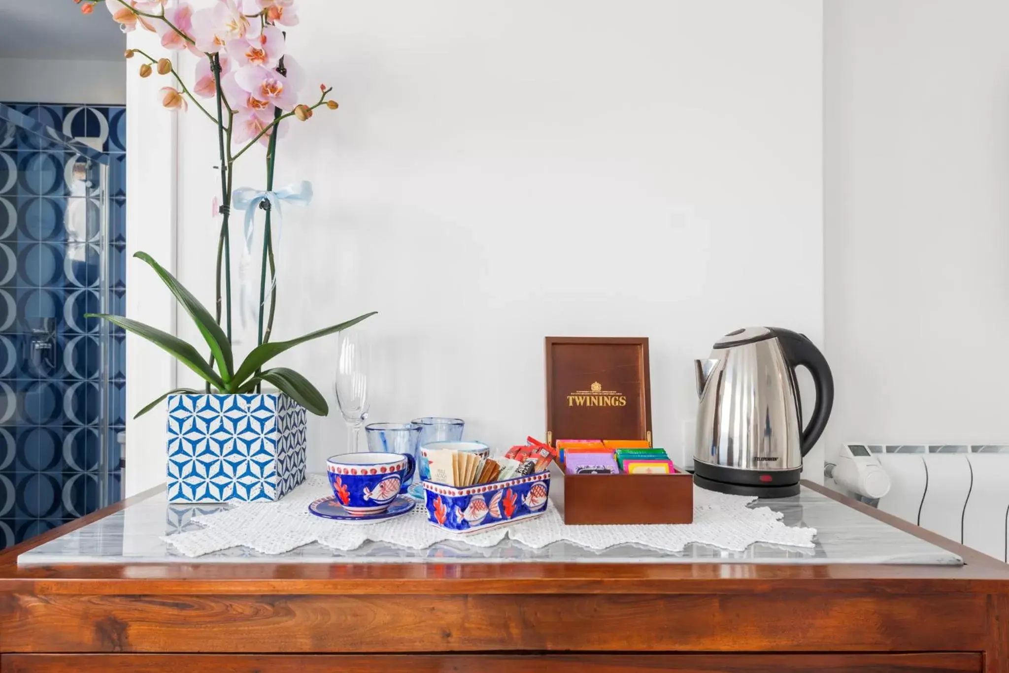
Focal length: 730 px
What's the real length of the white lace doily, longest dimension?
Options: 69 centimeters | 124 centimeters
69 centimeters
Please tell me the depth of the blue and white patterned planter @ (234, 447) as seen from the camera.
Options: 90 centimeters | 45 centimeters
90 centimeters
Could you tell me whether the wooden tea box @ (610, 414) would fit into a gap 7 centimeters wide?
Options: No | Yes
No
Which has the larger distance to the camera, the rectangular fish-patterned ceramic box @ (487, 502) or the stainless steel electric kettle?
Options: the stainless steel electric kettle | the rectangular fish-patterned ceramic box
the stainless steel electric kettle
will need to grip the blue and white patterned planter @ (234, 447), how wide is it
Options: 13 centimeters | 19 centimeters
13 centimeters
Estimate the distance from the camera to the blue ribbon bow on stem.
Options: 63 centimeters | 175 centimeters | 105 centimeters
105 centimeters
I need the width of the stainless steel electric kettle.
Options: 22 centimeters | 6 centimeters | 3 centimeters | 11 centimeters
22 centimeters
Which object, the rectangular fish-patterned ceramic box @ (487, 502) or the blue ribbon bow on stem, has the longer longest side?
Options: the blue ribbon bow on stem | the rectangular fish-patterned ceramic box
the blue ribbon bow on stem
